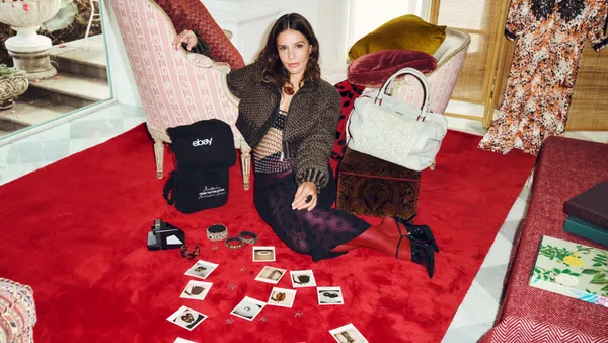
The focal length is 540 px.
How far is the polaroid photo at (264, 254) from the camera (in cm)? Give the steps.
Endpoints: (252, 254), (275, 254)
Actual span: about 11.8 cm
Apparent span = 275 - 252 = 23 px
Depth = focal length * actual span / apparent span = 540 * 11.8 / 23 = 277.0 cm
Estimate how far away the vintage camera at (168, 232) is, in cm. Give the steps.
Endpoints: (147, 234), (184, 234)
Actual span: about 19.9 cm
Apparent span = 184 - 147 = 37 px
Depth = focal length * actual span / apparent span = 540 * 19.9 / 37 = 290.4 cm
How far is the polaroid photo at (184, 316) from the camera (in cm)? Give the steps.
Endpoints: (166, 319), (206, 316)
Actual span: about 17.4 cm
Apparent span = sqrt((206 - 166)^2 + (319 - 316)^2) = 40 px
Depth = focal length * actual span / apparent span = 540 * 17.4 / 40 = 234.9 cm
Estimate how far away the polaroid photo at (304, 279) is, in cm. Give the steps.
Endpoints: (290, 279), (314, 278)
Actual span: about 11.7 cm
Apparent span = sqrt((314 - 290)^2 + (279 - 278)^2) = 24 px
Depth = focal length * actual span / apparent span = 540 * 11.7 / 24 = 263.2 cm
